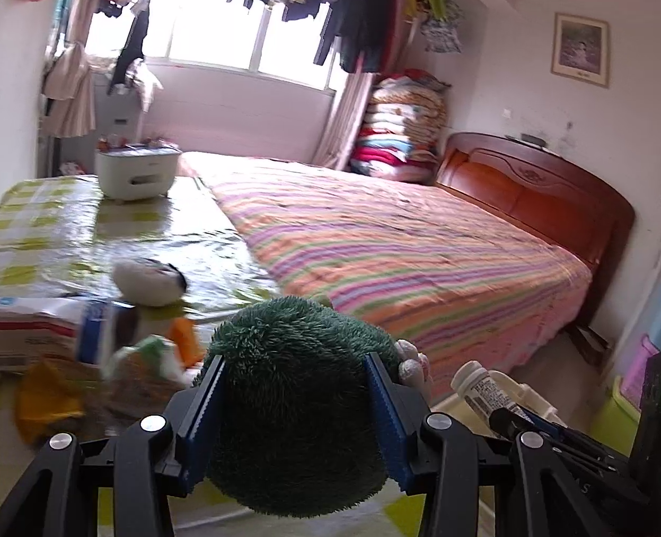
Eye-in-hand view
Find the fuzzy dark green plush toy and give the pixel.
(296,394)
